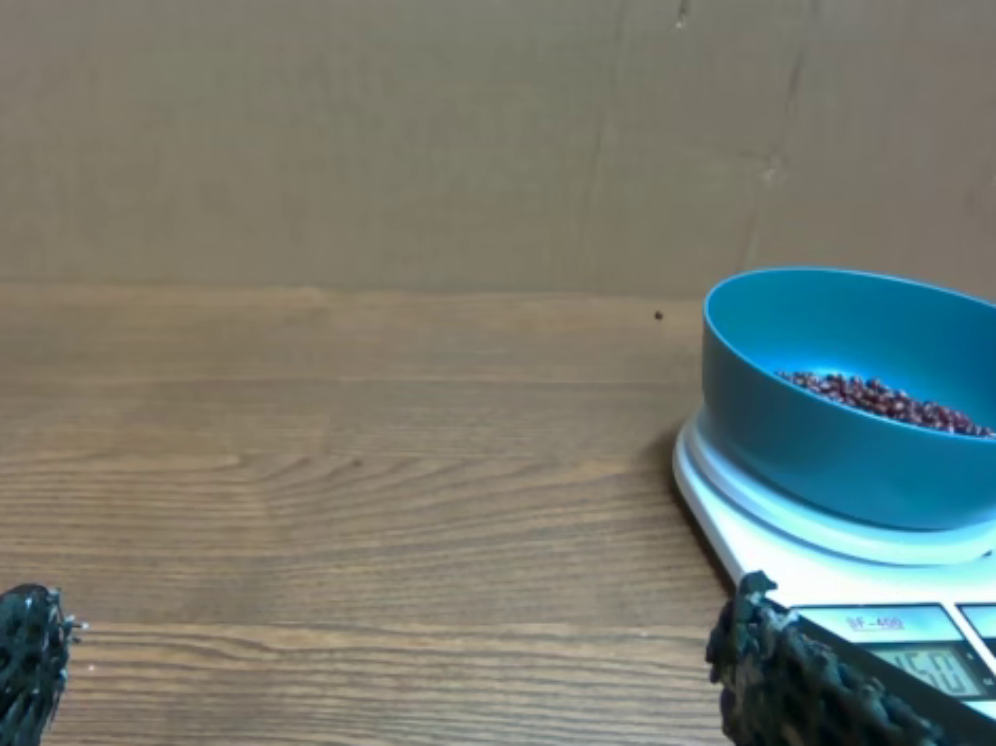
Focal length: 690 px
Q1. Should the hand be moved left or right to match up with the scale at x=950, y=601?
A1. Right

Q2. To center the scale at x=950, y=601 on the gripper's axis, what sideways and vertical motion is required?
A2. Right: 235 mm; down: 139 mm

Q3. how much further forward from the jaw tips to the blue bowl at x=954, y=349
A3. About 267 mm

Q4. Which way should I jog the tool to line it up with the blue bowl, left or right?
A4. Right

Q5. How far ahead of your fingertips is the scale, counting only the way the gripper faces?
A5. About 149 mm

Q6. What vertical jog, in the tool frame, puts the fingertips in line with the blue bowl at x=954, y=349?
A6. Down: 73 mm

